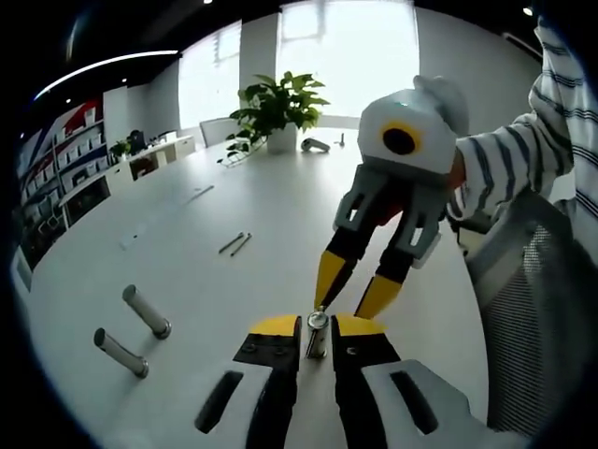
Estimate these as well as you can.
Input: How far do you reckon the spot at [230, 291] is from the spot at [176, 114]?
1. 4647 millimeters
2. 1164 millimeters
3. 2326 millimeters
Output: 1. 4647 millimeters
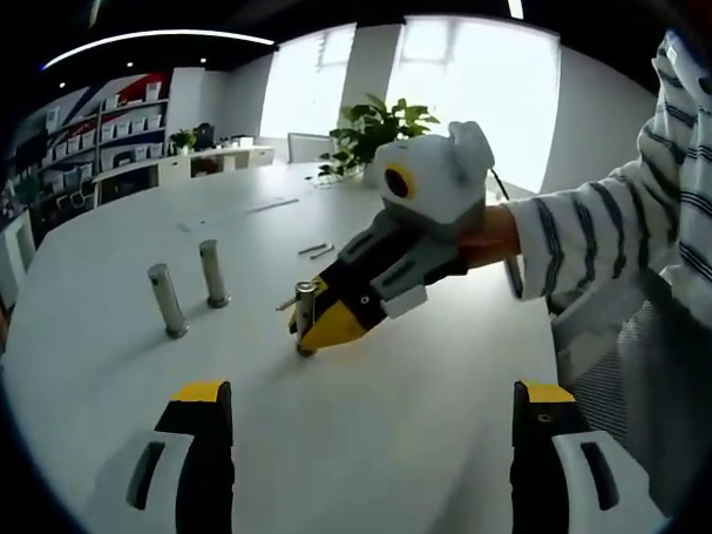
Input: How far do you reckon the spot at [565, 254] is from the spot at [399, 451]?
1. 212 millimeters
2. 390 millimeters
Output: 1. 212 millimeters
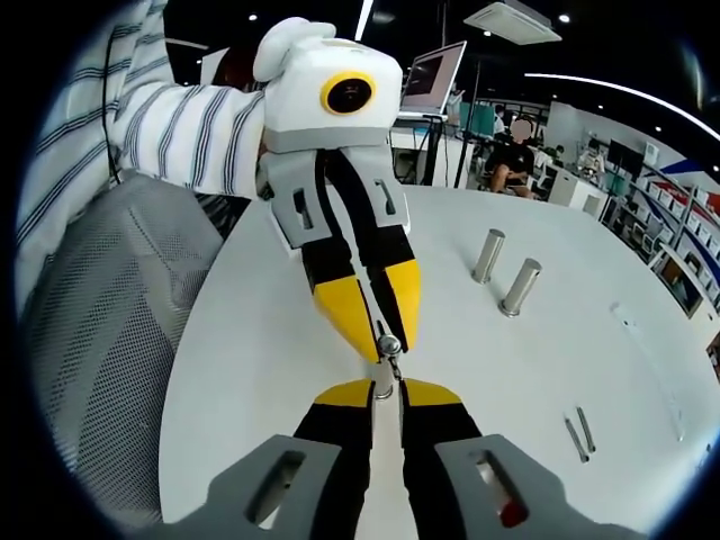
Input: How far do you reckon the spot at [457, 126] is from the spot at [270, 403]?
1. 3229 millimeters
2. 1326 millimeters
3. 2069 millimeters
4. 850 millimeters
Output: 3. 2069 millimeters
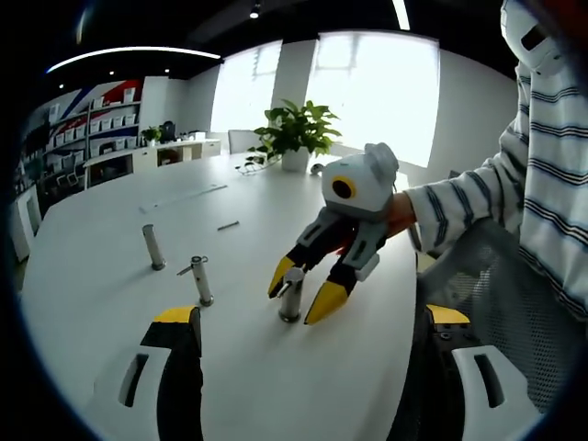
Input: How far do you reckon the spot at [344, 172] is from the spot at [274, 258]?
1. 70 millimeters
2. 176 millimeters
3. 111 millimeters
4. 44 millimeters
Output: 2. 176 millimeters
